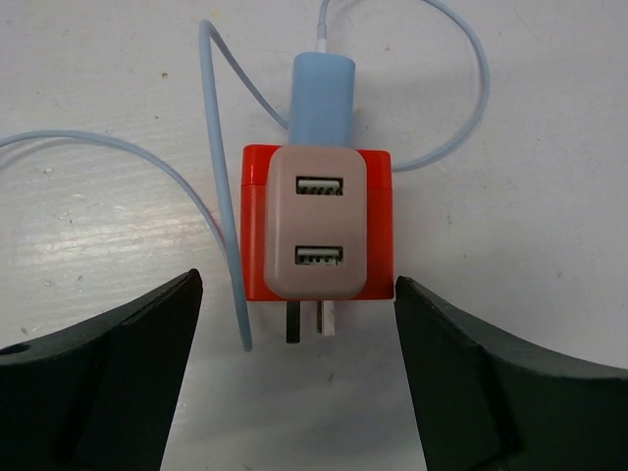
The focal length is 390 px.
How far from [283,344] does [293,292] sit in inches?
4.07

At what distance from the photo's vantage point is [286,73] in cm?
20.8

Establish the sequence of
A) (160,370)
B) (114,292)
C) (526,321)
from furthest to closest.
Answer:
(526,321) > (114,292) > (160,370)

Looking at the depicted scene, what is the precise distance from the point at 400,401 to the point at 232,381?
8.9 centimetres

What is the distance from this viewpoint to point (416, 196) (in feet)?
0.700

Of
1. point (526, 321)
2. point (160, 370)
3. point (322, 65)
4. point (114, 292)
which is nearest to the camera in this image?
point (160, 370)

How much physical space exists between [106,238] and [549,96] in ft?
0.867

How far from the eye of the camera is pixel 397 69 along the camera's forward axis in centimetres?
21.8

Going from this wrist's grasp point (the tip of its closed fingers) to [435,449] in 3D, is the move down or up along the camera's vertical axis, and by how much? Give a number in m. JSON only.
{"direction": "down", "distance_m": 0.038}

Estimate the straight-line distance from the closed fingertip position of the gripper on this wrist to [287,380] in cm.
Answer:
7.1

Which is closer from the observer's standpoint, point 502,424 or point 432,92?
point 502,424

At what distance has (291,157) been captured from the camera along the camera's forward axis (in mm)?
101

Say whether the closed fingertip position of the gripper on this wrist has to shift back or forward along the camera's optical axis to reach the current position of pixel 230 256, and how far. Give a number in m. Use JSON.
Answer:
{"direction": "forward", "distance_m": 0.045}

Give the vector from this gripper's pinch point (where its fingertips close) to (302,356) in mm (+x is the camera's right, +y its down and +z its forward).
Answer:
(1, 43, 48)

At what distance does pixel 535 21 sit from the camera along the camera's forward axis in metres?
0.234

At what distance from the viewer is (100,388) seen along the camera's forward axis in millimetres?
80

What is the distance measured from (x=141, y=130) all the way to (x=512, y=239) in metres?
0.211

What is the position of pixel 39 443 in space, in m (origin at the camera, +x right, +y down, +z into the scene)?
(-0.047, 0.035, 0.066)

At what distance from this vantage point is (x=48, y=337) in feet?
0.280

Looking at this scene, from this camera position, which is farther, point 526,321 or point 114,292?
point 526,321

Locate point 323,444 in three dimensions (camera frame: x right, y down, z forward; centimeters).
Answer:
(0.6, 10.5, 19.5)

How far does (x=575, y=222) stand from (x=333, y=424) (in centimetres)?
18.3

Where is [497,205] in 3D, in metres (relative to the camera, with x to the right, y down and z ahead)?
(0.107, -0.019, 0.220)

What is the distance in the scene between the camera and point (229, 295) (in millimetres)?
194

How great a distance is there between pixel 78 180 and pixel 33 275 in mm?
50

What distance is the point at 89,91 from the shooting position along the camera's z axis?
0.629 feet

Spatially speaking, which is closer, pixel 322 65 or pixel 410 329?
pixel 410 329
